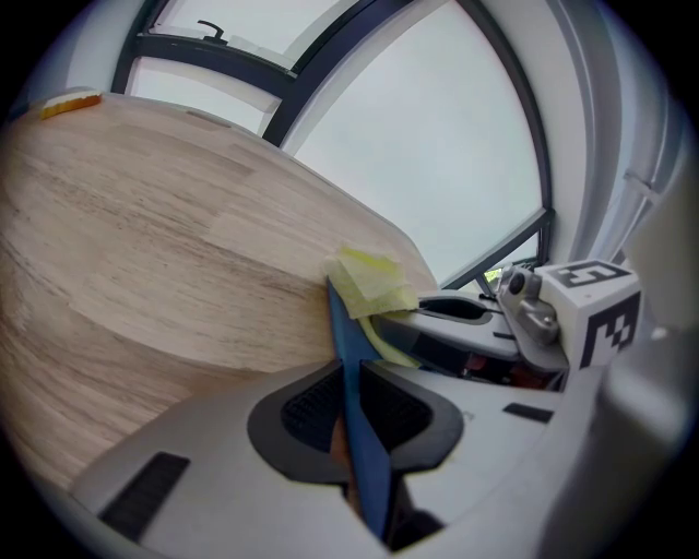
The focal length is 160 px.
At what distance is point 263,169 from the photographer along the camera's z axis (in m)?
0.202

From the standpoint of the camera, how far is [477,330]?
0.087 meters

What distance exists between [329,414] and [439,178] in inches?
39.84

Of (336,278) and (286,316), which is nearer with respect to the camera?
(286,316)

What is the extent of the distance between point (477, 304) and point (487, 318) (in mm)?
22

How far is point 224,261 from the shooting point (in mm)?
98

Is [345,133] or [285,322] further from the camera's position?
[345,133]

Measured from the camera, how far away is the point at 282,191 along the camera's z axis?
198 millimetres

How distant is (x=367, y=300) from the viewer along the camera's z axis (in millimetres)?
117

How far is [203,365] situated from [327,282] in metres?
0.113

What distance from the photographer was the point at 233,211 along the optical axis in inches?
4.95

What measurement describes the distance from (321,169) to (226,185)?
674 mm

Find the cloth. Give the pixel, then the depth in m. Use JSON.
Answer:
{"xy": [374, 282], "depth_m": 0.116}

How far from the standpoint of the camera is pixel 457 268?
1.280 m

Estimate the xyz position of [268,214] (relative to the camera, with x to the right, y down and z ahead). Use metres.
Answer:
(-0.084, -0.068, 0.155)

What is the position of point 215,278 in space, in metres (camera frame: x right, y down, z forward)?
(-0.084, 0.000, 0.088)

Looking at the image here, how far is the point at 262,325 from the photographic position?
0.306 feet
